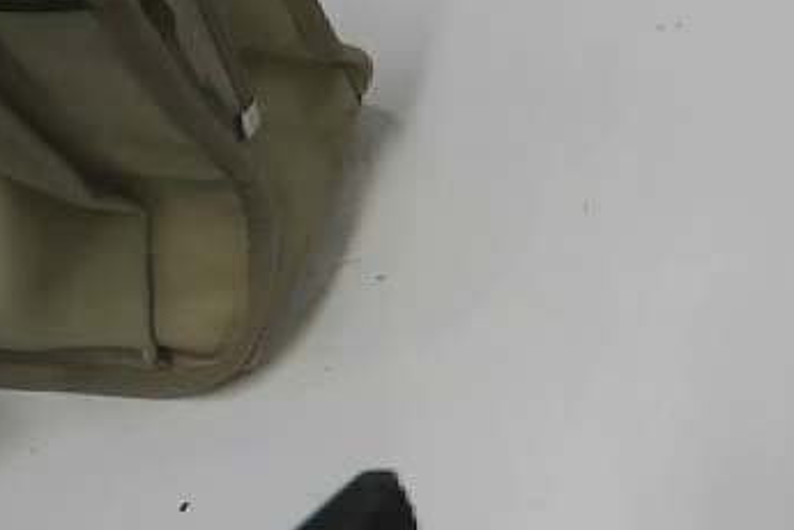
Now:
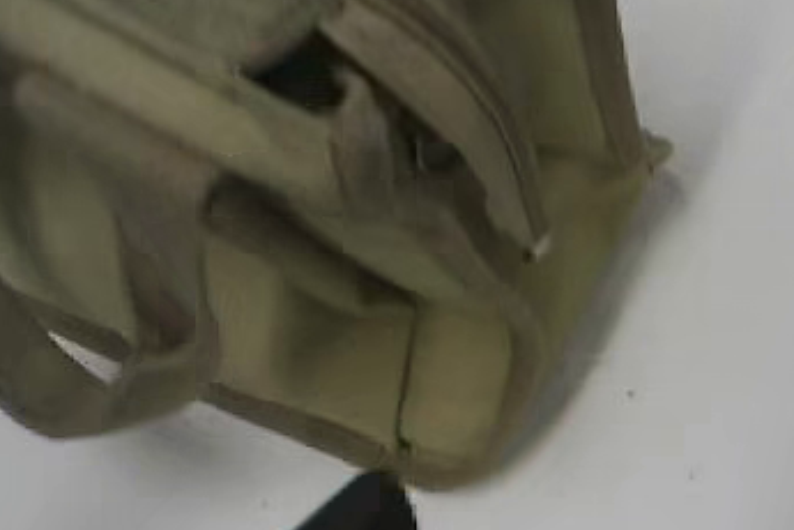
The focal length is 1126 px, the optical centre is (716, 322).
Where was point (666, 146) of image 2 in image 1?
[363, 56]
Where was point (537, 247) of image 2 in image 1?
[246, 116]
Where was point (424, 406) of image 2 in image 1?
[174, 304]
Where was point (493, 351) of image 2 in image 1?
[229, 231]
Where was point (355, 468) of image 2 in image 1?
[119, 400]
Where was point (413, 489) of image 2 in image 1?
[181, 403]
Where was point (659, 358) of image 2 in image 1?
[401, 248]
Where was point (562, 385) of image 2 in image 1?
[313, 289]
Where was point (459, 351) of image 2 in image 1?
[196, 240]
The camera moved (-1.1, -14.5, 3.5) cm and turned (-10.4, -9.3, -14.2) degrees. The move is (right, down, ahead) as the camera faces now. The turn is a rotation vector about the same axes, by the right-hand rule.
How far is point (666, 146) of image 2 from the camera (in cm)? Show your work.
Same point in image 1: (363, 56)
Lens distortion: small
Corrected for the turn = (363, 56) rotated by (10.4, 9.3, 14.2) degrees = (641, -218)
Shift in y = -218 − 146 = -364 px
Pixels from centre = -218 − 322 = -540 px
Depth = (focal length × move down − pixels from centre × move ahead) / shift = (1126 × (-14.5) − (-540) × 3.5) / (-364) = (-16327 − (-1890)) / (-364) = -14437 / (-364) = 39.7 cm
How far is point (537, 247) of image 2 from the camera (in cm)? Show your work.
Same point in image 1: (246, 116)
Lens distortion: small
Corrected for the turn = (246, 116) rotated by (10.4, 9.3, 14.2) degrees = (516, -177)
Shift in y = -177 − 247 = -424 px
Pixels from centre = -177 − 322 = -499 px
Depth = (focal length × move down − pixels from centre × move ahead) / shift = (1126 × (-14.5) − (-499) × 3.5) / (-424) = (-16327 − (-1746.5)) / (-424) = -14580.5 / (-424) = 34.4 cm
